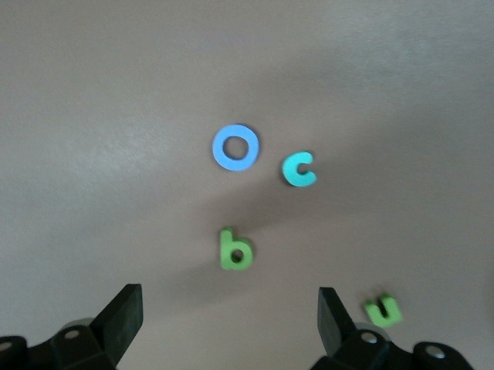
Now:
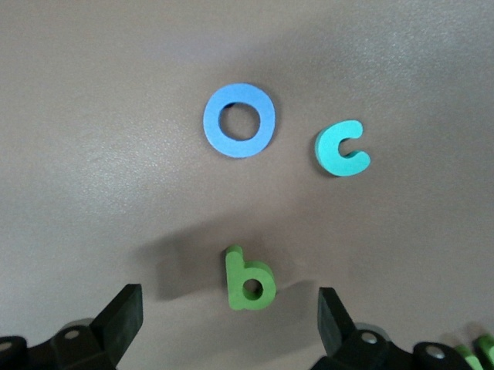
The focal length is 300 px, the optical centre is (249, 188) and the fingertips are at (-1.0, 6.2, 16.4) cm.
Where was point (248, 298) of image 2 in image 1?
[234, 262]
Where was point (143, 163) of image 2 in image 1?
[170, 169]
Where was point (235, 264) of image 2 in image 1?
[226, 238]
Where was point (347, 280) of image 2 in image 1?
[299, 253]
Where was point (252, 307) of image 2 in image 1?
[236, 268]
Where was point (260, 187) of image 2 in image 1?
[246, 189]
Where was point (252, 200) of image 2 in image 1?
[240, 197]
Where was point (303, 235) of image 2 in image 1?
[272, 222]
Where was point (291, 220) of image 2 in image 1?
[264, 212]
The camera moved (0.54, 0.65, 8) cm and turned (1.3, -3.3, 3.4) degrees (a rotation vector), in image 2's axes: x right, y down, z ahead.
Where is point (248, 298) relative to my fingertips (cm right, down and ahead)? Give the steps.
In image 1: (234, 262)
Lens distortion: small
With the camera's turn undone = (234, 262) rotated by (-1.3, 3.3, -3.4) degrees = (256, 269)
Disparity in y = 269 - 298 = -29 px
Pixels from centre = 269 - 188 = 81 px
Depth = (focal length * move down - pixels from centre * move ahead) / disparity = (300 * 0.65 - 81 * 8) / (-29) = (195 - 648) / (-29) = -453 / (-29) = 15.6 cm
Right of the camera = (x - centre x) * depth / focal length = (248 - 249) * 15.6 / 300 = -0.1 cm
Down from the camera = (y - centre y) * depth / focal length = (298 - 188) * 15.6 / 300 = 5.7 cm
From the fingertips = (right, down, depth) - fingertips = (-0.1, 5.7, 15.6) - (-1.0, 6.2, 16.4) = (0.9, -0.5, -0.8) cm
If I closed now, would that point be between the fingertips? yes
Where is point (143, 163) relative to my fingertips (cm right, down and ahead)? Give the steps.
In image 1: (170, 169)
Lens distortion: small
With the camera's turn undone = (170, 169) rotated by (-1.3, 3.3, -3.4) degrees = (188, 180)
Disparity in x = 188 - 143 = 45 px
Pixels from centre = 188 - 249 = -61 px
Depth = (focal length * move right - pixels from centre * move ahead) / disparity = (300 * 0.54 - (-61) * 8) / 45 = (162 - (-488)) / 45 = 650 / 45 = 14.4 cm
Right of the camera = (x - centre x) * depth / focal length = (143 - 249) * 14.4 / 300 = -5.1 cm
Down from the camera = (y - centre y) * depth / focal length = (163 - 188) * 14.4 / 300 = -1.2 cm
From the fingertips = (right, down, depth) - fingertips = (-5.1, -1.2, 14.4) - (-1.0, 6.2, 16.4) = (-4.1, -7.4, -2.0) cm
If I closed now, would that point be between the fingertips? no
